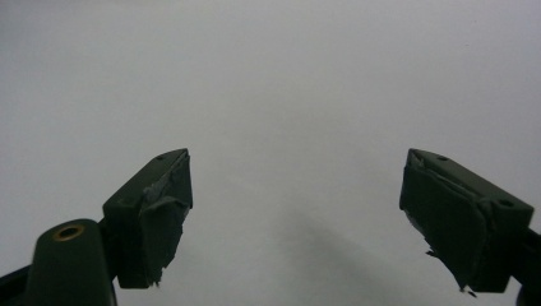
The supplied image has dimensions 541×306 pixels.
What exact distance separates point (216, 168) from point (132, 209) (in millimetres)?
101

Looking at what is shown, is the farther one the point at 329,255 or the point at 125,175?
the point at 125,175

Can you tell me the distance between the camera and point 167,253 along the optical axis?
79 mm

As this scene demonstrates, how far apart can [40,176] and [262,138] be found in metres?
0.137

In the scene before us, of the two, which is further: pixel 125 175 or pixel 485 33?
pixel 485 33

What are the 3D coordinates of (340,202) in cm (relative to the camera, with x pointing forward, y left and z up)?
(15.1, -3.8, -2.7)

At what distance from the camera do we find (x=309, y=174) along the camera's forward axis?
0.161 m

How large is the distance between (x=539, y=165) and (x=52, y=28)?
0.387m

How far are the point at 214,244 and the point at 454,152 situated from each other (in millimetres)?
150

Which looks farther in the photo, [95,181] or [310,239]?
[95,181]

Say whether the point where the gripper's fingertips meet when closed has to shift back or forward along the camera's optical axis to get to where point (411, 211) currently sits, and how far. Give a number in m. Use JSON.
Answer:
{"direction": "back", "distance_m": 0.021}

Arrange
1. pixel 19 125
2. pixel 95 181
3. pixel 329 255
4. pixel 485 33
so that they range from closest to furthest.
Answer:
1. pixel 329 255
2. pixel 95 181
3. pixel 19 125
4. pixel 485 33

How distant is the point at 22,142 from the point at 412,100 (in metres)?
0.264

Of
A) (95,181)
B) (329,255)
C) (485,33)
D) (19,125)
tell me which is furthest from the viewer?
(485,33)

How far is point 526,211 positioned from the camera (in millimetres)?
62

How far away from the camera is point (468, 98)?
0.190 meters

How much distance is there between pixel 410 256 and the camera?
0.134 m

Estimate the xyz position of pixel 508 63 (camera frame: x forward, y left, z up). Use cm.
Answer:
(21.0, -18.2, 6.8)

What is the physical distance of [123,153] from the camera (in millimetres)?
174

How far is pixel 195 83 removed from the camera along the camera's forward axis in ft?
0.680

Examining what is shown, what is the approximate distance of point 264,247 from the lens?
5.46 inches

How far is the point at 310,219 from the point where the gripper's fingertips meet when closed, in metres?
0.046

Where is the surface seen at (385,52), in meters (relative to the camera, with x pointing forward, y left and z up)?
(0.220, -0.092, 0.080)

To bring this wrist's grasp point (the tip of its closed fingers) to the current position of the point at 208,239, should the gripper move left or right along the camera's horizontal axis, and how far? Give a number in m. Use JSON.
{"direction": "left", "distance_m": 0.040}

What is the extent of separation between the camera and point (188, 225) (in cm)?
14.7

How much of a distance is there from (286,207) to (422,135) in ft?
0.326

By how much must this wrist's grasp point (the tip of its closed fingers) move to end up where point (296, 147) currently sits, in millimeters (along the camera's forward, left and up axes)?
(59, -8, 10)
